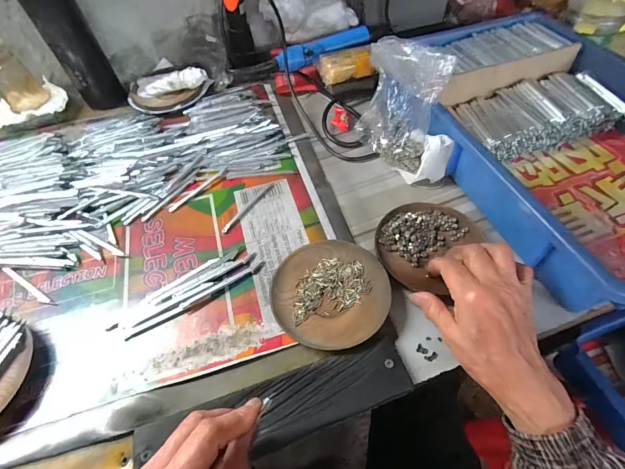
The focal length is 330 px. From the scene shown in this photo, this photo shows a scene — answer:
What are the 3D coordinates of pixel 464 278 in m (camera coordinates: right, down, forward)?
(0.127, 0.037, 0.275)

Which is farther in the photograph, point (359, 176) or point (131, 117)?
point (131, 117)

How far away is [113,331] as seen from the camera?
326 mm

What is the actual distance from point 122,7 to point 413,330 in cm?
62.2

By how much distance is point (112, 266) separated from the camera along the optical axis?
0.374m

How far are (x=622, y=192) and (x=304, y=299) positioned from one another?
0.408 metres

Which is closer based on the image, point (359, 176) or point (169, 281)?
point (169, 281)

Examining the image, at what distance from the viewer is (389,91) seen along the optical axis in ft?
1.391

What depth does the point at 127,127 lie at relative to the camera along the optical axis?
48.8cm

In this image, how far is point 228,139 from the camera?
46.7 cm

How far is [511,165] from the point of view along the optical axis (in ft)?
1.427

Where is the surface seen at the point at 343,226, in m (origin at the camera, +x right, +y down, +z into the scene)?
(0.037, -0.010, 0.392)

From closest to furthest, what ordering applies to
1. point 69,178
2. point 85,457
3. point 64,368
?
point 85,457 → point 64,368 → point 69,178

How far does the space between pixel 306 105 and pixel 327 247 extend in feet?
0.953

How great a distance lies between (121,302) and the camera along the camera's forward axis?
0.346 meters

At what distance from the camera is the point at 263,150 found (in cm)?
46.3

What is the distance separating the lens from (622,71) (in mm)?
450

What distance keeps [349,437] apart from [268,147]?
2.373 feet

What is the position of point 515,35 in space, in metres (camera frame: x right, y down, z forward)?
(0.305, -0.299, 0.494)

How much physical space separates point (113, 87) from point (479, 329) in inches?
24.29

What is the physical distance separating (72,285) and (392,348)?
34.6cm

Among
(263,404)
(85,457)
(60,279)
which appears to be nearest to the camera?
(263,404)
